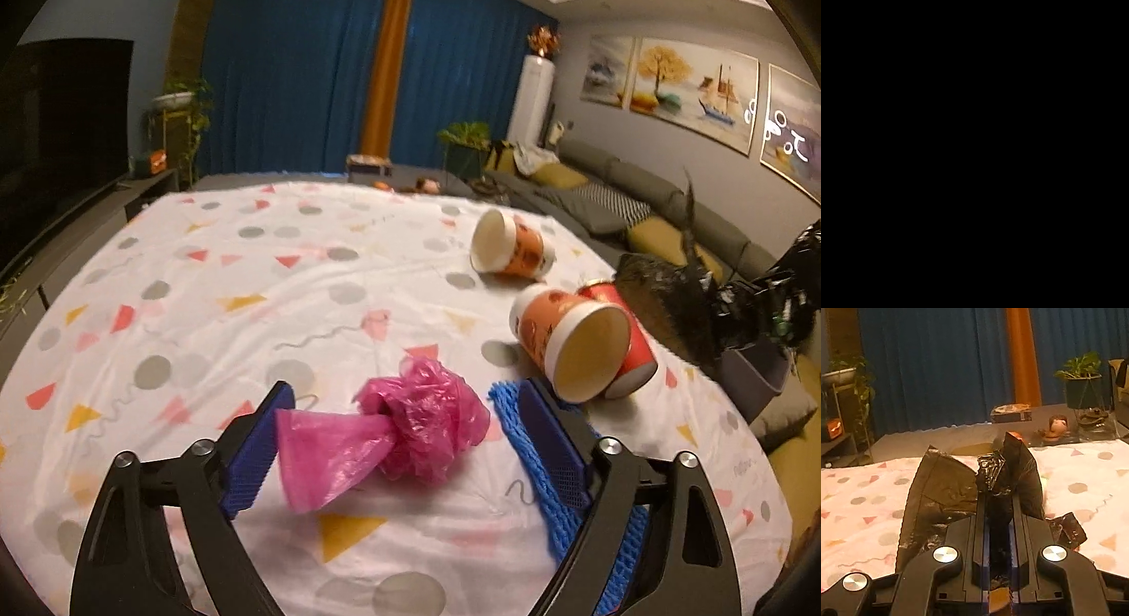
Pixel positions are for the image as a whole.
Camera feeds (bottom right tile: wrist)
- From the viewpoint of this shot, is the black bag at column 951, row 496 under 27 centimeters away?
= yes
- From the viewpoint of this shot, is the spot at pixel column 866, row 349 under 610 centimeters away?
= yes
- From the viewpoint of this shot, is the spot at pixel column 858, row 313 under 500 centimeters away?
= yes
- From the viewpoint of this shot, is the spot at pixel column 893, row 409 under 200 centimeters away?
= no
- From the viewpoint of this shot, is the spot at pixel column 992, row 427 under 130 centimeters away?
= no
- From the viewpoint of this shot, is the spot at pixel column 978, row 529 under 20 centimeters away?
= yes
